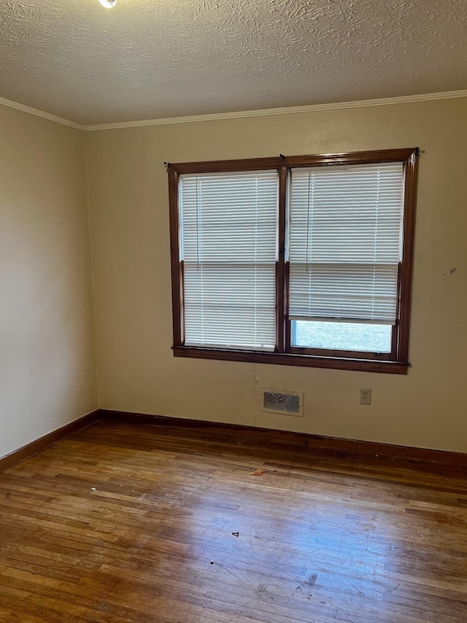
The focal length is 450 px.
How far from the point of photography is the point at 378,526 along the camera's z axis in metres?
2.58

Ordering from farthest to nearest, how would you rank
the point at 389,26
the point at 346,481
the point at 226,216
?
the point at 226,216, the point at 346,481, the point at 389,26

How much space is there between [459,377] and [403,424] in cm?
53

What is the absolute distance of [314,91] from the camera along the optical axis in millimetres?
3040

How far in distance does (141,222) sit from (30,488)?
87.4 inches

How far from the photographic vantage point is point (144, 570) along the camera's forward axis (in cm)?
222

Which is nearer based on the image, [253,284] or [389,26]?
[389,26]

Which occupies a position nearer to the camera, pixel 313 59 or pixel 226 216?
pixel 313 59

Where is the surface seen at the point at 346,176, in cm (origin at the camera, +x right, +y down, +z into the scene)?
(84, -99, 335)

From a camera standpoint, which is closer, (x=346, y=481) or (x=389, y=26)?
(x=389, y=26)

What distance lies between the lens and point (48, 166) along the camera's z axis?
363 centimetres

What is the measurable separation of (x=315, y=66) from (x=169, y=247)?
5.98 feet

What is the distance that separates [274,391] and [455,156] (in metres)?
2.16

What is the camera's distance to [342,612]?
195 cm

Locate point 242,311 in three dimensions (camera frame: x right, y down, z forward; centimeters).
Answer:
(8, 0, 375)

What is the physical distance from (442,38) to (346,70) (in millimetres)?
561

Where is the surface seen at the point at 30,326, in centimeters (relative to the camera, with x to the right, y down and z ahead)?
(-156, 12, 352)

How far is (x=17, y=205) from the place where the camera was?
3360 mm

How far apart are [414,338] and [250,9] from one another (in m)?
2.36

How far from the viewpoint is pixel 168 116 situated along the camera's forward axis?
3.67 metres

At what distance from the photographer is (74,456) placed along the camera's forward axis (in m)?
3.53

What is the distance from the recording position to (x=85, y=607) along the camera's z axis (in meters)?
1.98

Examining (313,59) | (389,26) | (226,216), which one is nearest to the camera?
(389,26)
